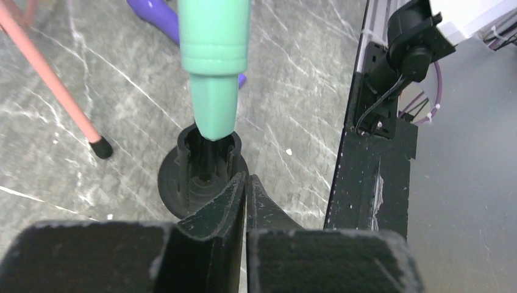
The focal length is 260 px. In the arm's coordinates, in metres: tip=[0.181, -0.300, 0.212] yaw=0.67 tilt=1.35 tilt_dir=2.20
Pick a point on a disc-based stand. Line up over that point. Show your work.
Disc-based stand: pixel (202, 164)
Going straight down, the gripper lands at: (224, 232)
Offset right in the picture ≈ -0.028 m
Offset up in the picture ≈ 0.027 m
Picture right, in the arm's axes = (cos(yaw), sin(yaw)) = (cos(0.67), sin(0.67)) = (0.784, 0.621)
Picture up, in the arm's axes = (-sin(yaw), cos(yaw)) = (-0.621, 0.784)
Move = offset right × picture right + offset up × picture up = -0.028 × (0.784, 0.621) + 0.027 × (-0.621, 0.784) = (-0.039, 0.004) m
New position = tip + move = (0.181, -0.300) + (-0.039, 0.004) = (0.142, -0.296) m
Distance to move = √((-0.039)² + 0.004²) = 0.039 m
Lined up before moving (within 0.02 m)? 0.039 ≥ 0.02, so no
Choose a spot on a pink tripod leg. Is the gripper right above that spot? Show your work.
Pink tripod leg: pixel (101, 146)
Going straight down, the gripper lands at: (224, 232)
Offset right in the picture ≈ -0.156 m
Offset up in the picture ≈ 0.089 m
Picture right, in the arm's axes = (cos(yaw), sin(yaw)) = (cos(0.67), sin(0.67)) = (0.784, 0.621)
Picture up, in the arm's axes = (-sin(yaw), cos(yaw)) = (-0.621, 0.784)
Move = offset right × picture right + offset up × picture up = -0.156 × (0.784, 0.621) + 0.089 × (-0.621, 0.784) = (-0.178, -0.027) m
New position = tip + move = (0.181, -0.300) + (-0.178, -0.027) = (0.003, -0.327) m
Distance to move = √((-0.178)² + (-0.027)²) = 0.180 m
Lined up (within 0.02 m)? 0.180 ≥ 0.02, so no
